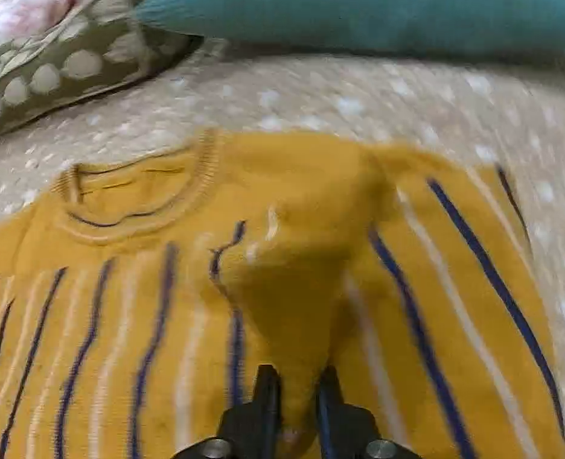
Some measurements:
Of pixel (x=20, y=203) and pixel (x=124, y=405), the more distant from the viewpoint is pixel (x=20, y=203).
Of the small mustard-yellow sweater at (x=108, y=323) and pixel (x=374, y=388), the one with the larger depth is the small mustard-yellow sweater at (x=108, y=323).
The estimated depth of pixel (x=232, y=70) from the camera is 0.28m.
